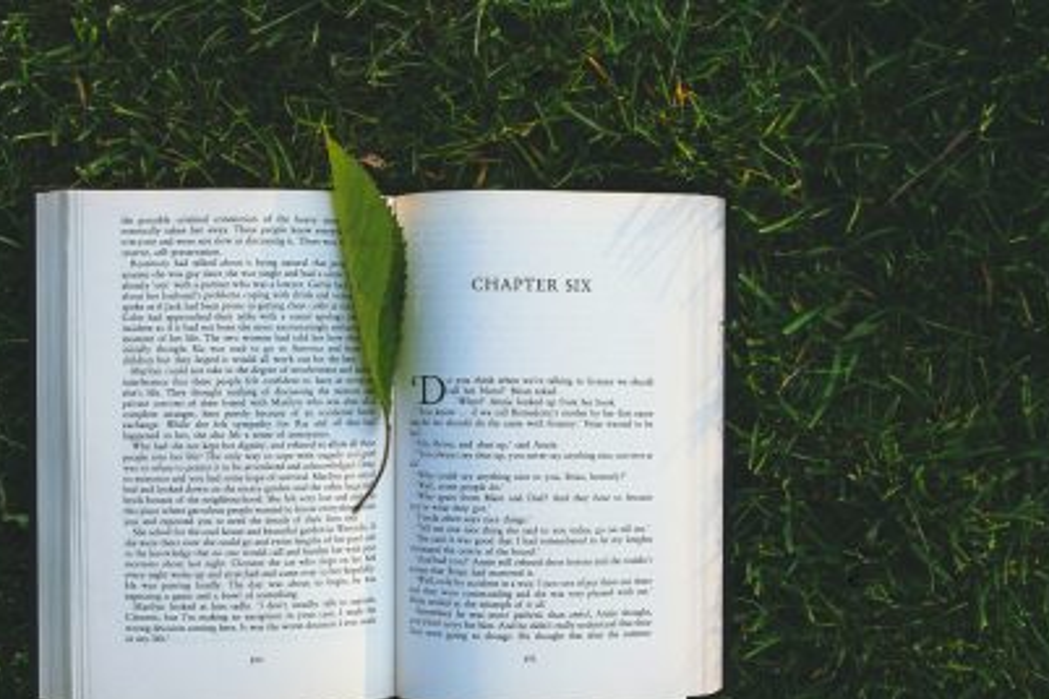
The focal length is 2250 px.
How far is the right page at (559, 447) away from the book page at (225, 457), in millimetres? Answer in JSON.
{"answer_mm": 126}
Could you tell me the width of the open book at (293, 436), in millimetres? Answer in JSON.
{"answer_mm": 254}
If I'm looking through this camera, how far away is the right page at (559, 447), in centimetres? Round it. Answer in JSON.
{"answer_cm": 85}
